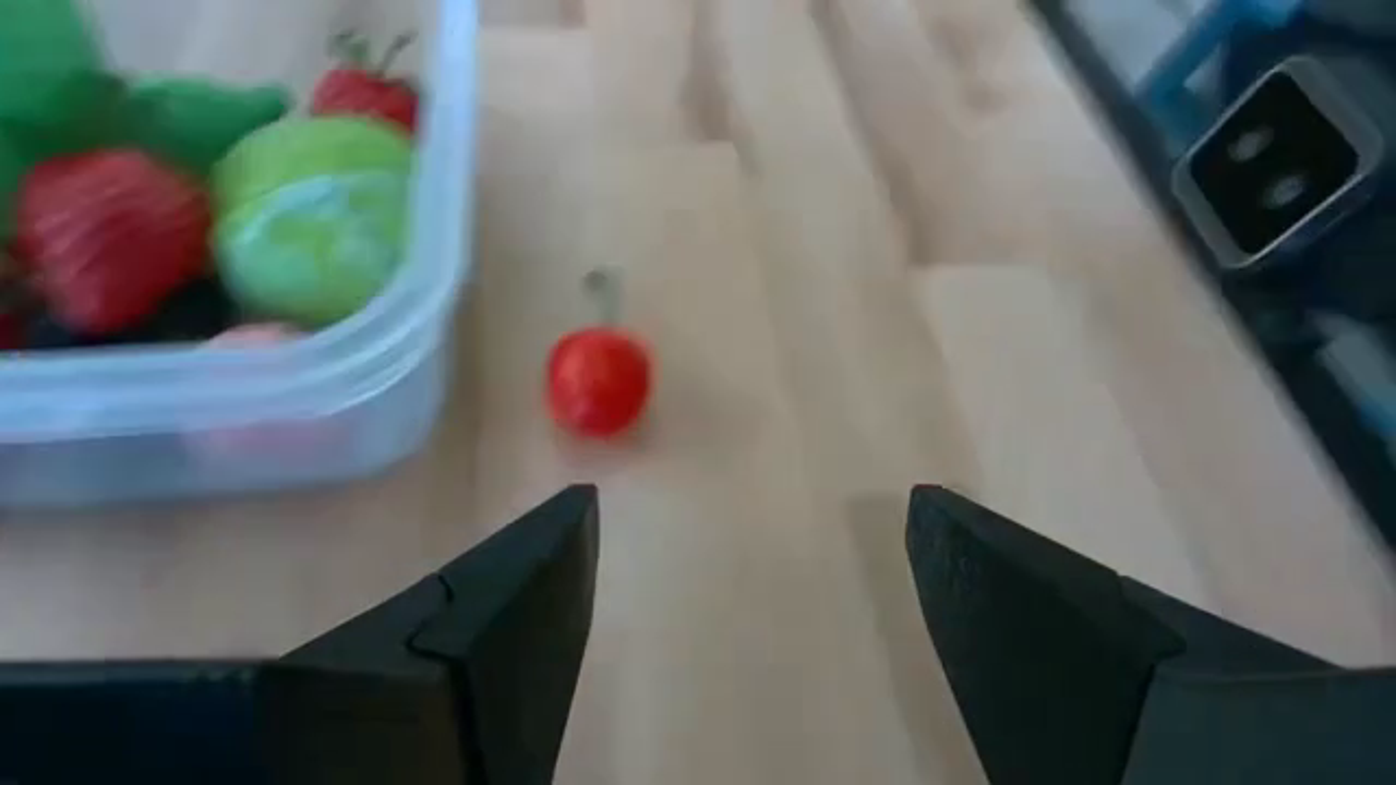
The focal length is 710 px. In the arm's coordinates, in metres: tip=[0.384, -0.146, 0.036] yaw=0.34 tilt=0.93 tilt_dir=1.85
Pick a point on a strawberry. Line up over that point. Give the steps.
Strawberry: at (114, 221)
Spot straight below the gripper: (731, 618)
Gap right in the image ≈ -0.129 m
Gap up in the image ≈ 0.064 m
Image right, in the arm's axes = (cos(yaw), sin(yaw)) = (cos(0.34), sin(0.34)) = (0.943, 0.333)
Image up, in the arm's axes = (-sin(yaw), cos(yaw)) = (-0.333, 0.943)
Move = gap right * image right + gap up * image up = -0.129 * (0.943, 0.333) + 0.064 * (-0.333, 0.943) = (-0.143, 0.017) m
Target = tip + move = (0.384, -0.146) + (-0.143, 0.017) = (0.241, -0.129) m
Distance to move = sqrt((-0.143)^2 + 0.017^2) = 0.144 m
Lined up before moving (within 0.02 m)? 0.144 >= 0.02, so no
